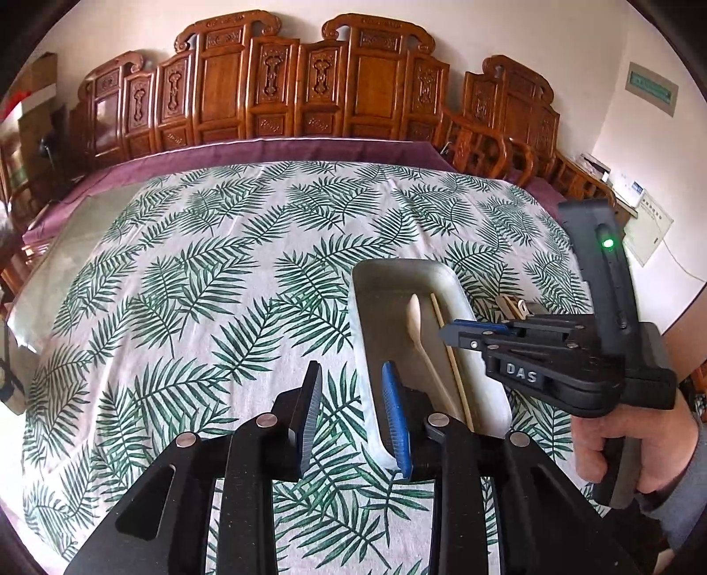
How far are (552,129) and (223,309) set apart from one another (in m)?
1.86

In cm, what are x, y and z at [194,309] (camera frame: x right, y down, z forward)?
(-19.0, 1.0, 28.6)

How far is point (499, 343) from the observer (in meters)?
0.15

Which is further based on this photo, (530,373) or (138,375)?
(138,375)

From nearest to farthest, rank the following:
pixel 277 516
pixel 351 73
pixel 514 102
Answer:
1. pixel 277 516
2. pixel 351 73
3. pixel 514 102

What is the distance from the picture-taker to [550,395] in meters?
0.10

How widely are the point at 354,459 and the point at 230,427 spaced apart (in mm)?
115

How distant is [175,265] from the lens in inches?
12.88

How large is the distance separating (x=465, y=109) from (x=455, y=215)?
101.1cm

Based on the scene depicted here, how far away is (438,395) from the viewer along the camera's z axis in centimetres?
25.5

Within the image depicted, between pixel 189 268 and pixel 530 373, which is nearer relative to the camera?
pixel 530 373

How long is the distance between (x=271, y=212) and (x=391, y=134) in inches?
37.98

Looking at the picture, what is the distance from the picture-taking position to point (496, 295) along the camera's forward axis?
0.36m

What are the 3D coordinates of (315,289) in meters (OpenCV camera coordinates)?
(-0.046, -0.014, 0.328)

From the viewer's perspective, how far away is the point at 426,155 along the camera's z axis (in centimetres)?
100.2

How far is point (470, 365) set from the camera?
10.33 inches

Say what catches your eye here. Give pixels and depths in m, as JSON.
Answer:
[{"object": "long grey tray", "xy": [477, 389], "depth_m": 0.244}, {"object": "leaf-print cloth", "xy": [220, 274], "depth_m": 0.321}, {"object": "white spoon", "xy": [414, 320], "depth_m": 0.291}, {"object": "wooden chopstick", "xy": [454, 368], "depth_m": 0.272}]

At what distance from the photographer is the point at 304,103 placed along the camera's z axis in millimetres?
947
